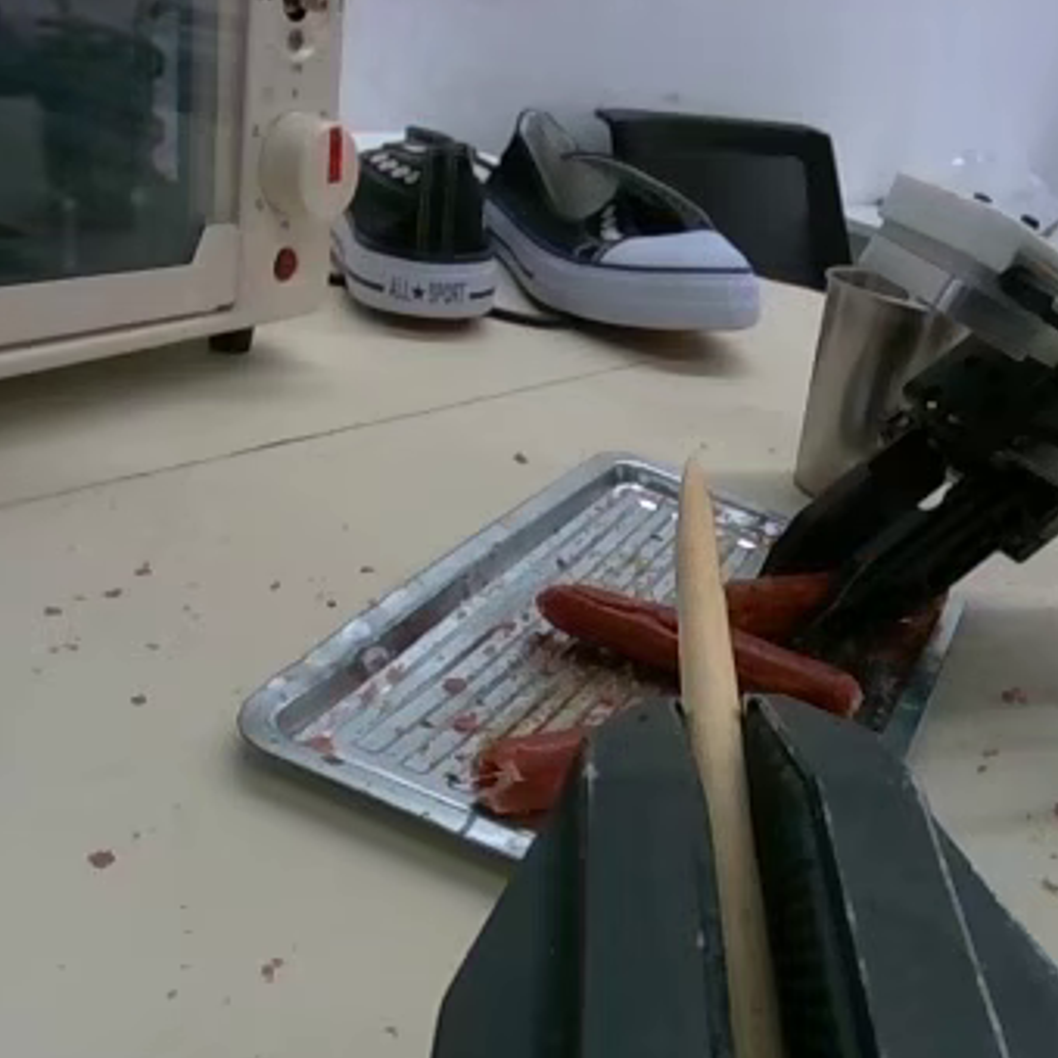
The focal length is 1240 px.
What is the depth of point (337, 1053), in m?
0.208
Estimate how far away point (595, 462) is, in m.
0.462
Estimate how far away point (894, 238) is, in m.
0.341
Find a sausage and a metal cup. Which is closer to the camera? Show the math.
Sausage: at (521, 770), depth ≈ 26.2 cm
Metal cup: at (882, 334), depth ≈ 46.8 cm
Comparison: 26.2 < 46.8
Answer: sausage
